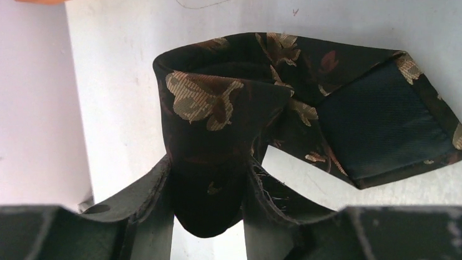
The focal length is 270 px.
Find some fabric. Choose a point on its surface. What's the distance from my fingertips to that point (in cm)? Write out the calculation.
Where the fingertips would meet: pixel (210, 158), depth ≈ 14.9 cm
Fabric: pixel (338, 102), depth ≈ 14.7 cm
Forward = object depth - fingertip depth = 14.7 - 14.9 = -0.2 cm
Right of the fingertips ≈ 7.0 cm
Down from the fingertips ≈ -3.1 cm
Straight-line distance = sqrt(forward^2 + right^2 + down^2) = sqrt((-0.2)^2 + 7.0^2 + (-3.1)^2) = 7.7 cm
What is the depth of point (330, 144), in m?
0.152
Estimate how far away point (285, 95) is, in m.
0.115
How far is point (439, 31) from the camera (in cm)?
12.1
